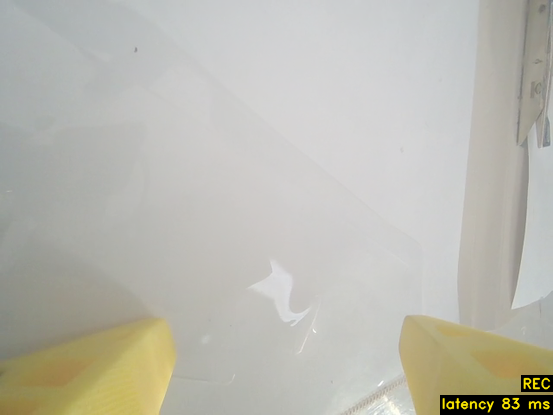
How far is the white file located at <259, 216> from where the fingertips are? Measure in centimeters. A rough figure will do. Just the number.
3
